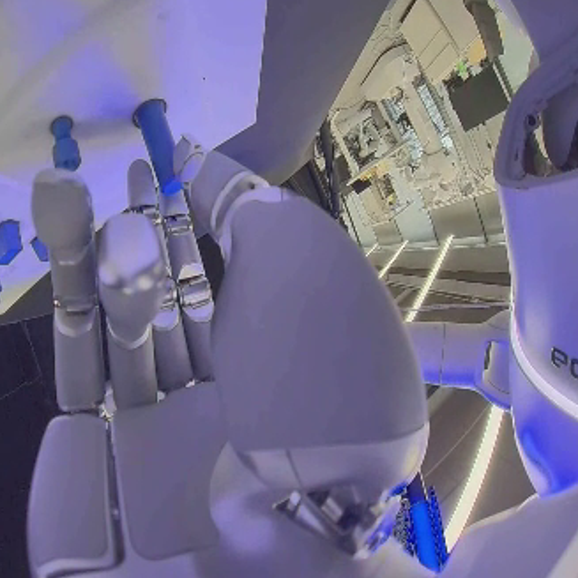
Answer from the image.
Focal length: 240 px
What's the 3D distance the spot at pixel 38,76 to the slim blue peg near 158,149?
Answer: Approximately 2.6 inches
